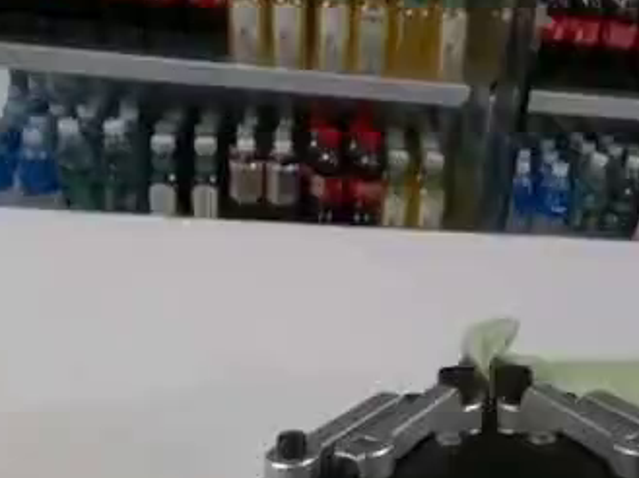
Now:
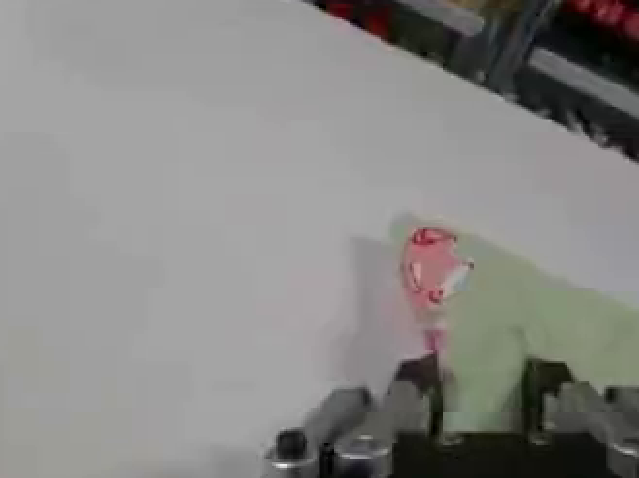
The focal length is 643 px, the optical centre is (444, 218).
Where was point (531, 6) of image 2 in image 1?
[511, 61]
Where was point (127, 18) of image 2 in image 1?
[200, 407]
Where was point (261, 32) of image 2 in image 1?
[318, 319]
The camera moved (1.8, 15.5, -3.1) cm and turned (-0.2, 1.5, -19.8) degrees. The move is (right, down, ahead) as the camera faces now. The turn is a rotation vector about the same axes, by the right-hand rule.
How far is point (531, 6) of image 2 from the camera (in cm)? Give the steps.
Same point in image 1: (511, 61)
Lens distortion: small
Without the rotation = (511, 61) rotated by (0.2, -1.5, 19.8) degrees = (544, 88)
Disparity in y = 88 - 6 = 82 px
Pixels from centre = 88 - 218 = -130 px
Depth = (focal length * move down - pixels from centre * move ahead) / disparity = (643 * 15.5 - (-130) * (-3.1)) / 82 = (9966.5 - 403) / 82 = 9563.5 / 82 = 116.6 cm
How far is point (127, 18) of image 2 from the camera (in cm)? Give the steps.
Same point in image 1: (200, 407)
Lens distortion: small
Without the rotation = (200, 407) rotated by (0.2, -1.5, 19.8) degrees = (131, 309)
Disparity in y = 309 - 18 = 291 px
Pixels from centre = 309 - 218 = 91 px
Depth = (focal length * move down - pixels from centre * move ahead) / disparity = (643 * 15.5 - 91 * (-3.1)) / 291 = (9966.5 - (-282.1)) / 291 = 10248.6 / 291 = 35.2 cm
